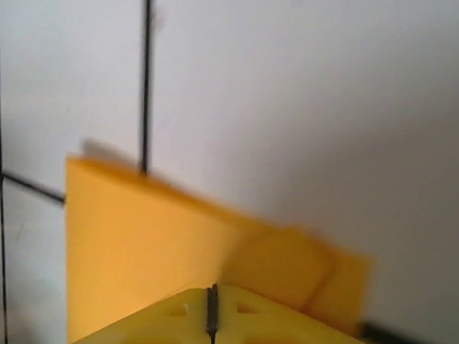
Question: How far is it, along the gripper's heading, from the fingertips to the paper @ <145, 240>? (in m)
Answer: 0.020m

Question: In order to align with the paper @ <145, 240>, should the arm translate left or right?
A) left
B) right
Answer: A)

